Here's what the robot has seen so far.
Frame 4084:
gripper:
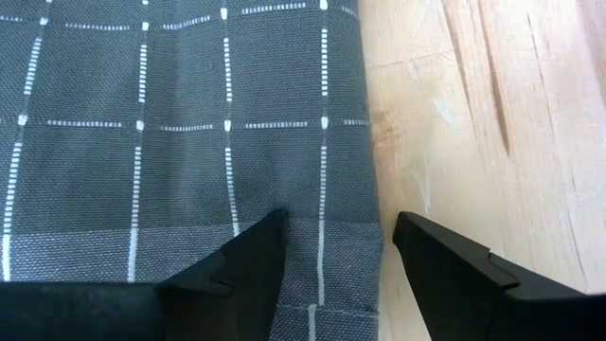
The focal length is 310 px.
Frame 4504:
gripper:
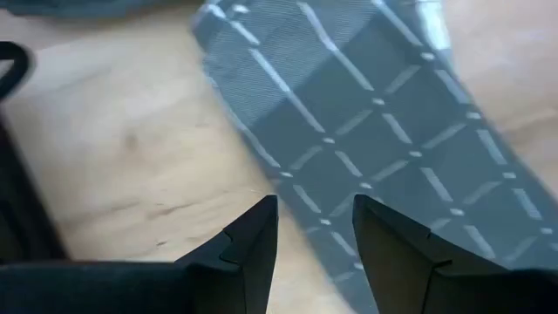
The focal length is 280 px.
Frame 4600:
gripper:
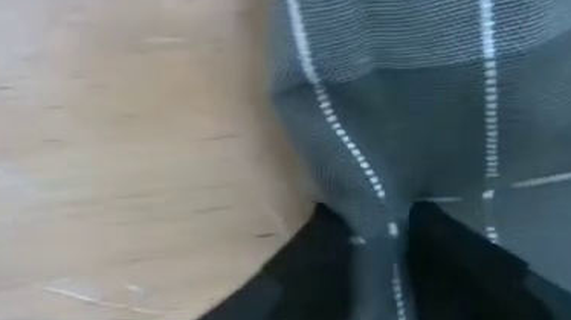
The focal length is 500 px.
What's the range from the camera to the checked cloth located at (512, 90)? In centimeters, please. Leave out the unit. 9.6
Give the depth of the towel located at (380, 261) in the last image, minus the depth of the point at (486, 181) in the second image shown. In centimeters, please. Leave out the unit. -7.4
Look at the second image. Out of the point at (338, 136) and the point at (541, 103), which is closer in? point at (338, 136)
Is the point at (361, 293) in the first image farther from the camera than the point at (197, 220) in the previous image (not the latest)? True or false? false
